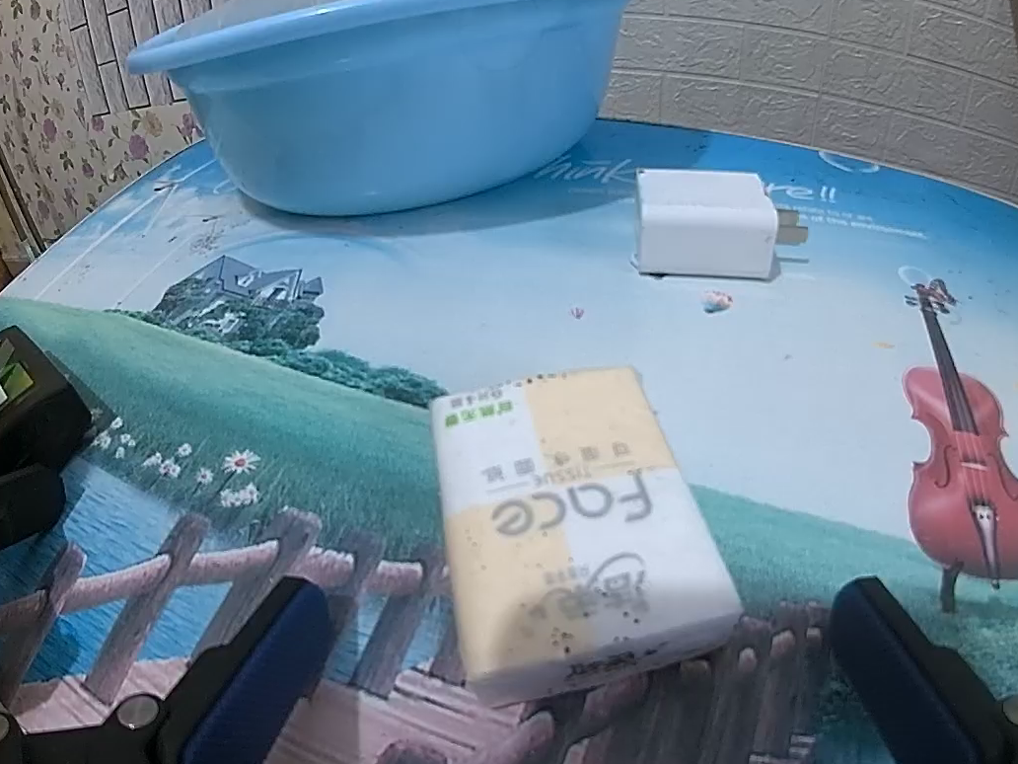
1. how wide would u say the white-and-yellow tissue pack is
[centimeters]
5
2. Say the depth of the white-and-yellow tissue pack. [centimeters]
10
